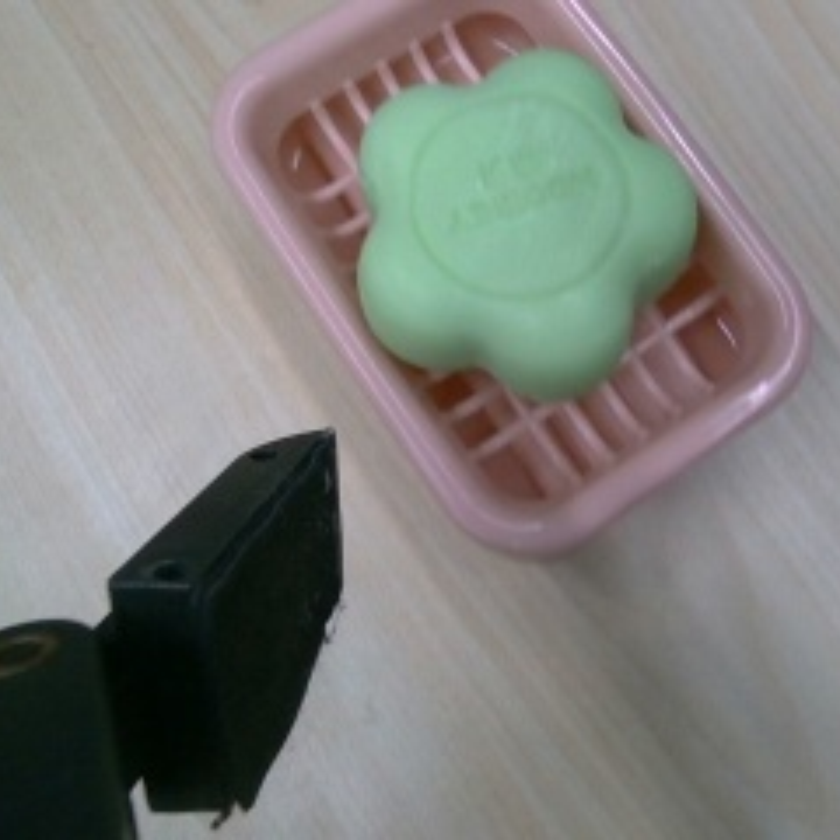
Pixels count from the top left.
**Considering the gripper fingers open to 3.8 centimeters, is the green flower-shaped soap bar narrow enough to fit between them?**
no

**On the screen, which way vertically is the green flower-shaped soap bar from the pink soap dish located at (537, 467)? Up or down?**
up

